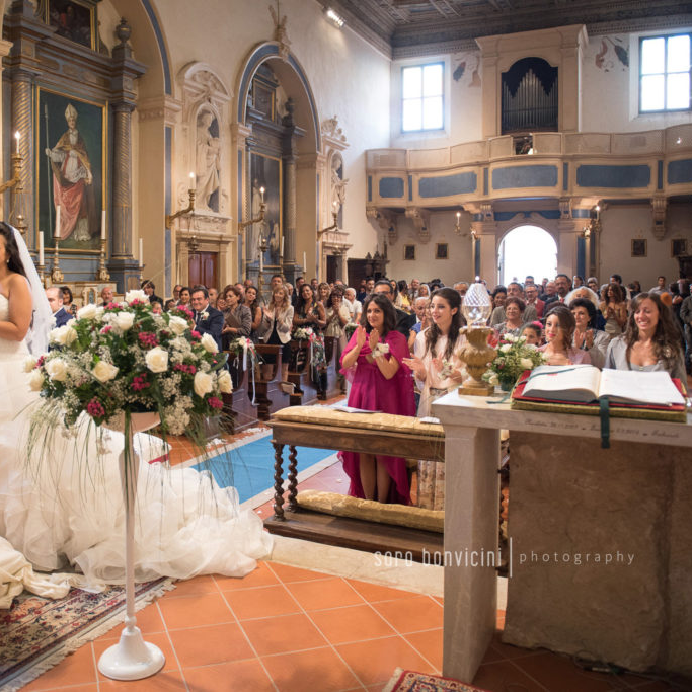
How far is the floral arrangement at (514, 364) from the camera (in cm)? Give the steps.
Endpoints: (489, 382), (533, 344)
Actual size ≈ 26.9 cm
Apparent size = sqrt((533 - 489)^2 + (382 - 344)^2) = 58 px
Focal length ≈ 770 px
Distance from the camera = focal length * actual size / apparent size = 770 * 26.9 / 58 = 357.1 cm
